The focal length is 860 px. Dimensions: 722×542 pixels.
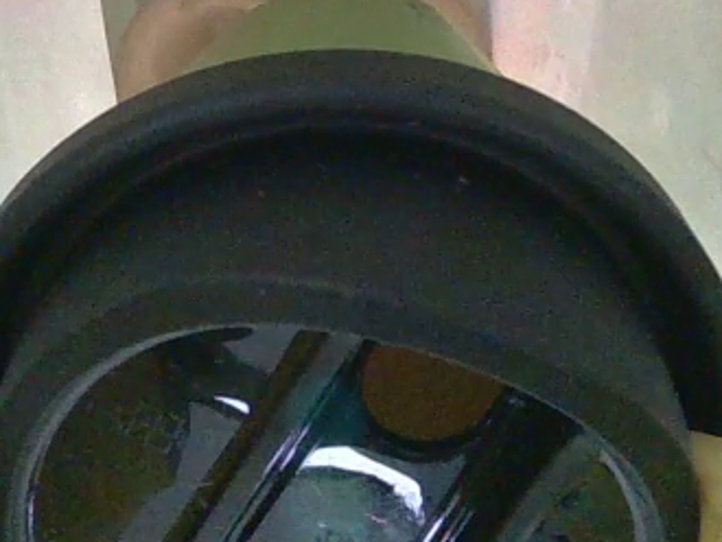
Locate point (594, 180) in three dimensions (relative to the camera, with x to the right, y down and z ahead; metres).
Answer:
(0.023, -0.009, 0.085)

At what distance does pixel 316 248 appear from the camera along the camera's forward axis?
0.072 meters

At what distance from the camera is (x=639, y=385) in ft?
0.256

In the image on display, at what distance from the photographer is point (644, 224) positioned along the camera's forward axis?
0.087m

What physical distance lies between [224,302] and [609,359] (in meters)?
0.034

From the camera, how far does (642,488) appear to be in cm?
8.0

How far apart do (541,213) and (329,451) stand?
0.031 m

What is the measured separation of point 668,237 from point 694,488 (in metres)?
0.024

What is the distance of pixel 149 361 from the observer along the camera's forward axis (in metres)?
0.079

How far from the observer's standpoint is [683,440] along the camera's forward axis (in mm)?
80

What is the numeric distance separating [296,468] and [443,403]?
16 mm

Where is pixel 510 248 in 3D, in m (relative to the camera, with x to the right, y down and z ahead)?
(0.014, -0.002, 0.079)

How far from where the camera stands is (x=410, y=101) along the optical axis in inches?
3.14

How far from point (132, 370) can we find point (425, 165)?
33 millimetres

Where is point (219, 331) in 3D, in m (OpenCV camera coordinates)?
(-0.013, 0.005, 0.078)

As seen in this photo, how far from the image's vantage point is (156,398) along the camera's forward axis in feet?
0.263

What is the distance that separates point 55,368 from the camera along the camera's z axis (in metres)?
0.074
